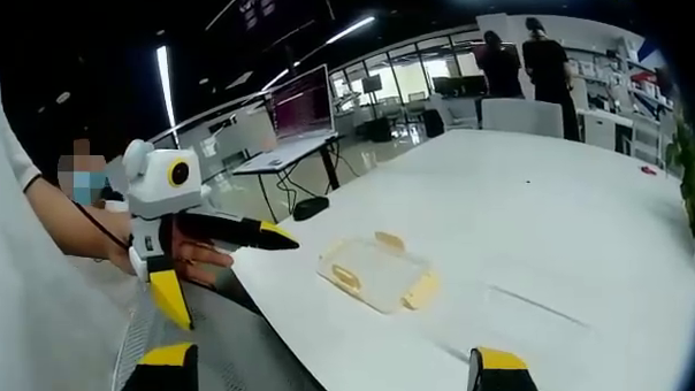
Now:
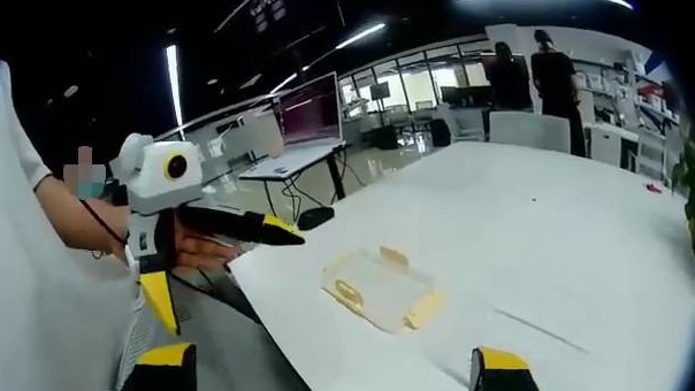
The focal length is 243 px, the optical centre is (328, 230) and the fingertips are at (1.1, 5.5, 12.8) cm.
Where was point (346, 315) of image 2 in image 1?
[344, 299]
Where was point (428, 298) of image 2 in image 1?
[425, 279]
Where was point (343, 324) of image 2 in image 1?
[341, 307]
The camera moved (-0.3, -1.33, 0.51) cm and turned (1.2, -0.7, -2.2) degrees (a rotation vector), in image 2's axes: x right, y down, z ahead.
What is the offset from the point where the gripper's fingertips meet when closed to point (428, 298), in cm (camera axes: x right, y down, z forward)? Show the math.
In image 1: (425, 279)
Lens distortion: too large to triangulate
Depth ≈ 30.6 cm
Right of the camera ≈ 13.8 cm
Down from the camera ≈ 9.4 cm
Offset = (right, down, depth) - fingertips = (13.8, 9.4, 30.6) - (1.1, 5.5, 12.8) = (12.7, 3.9, 17.8) cm
Between the fingers? no
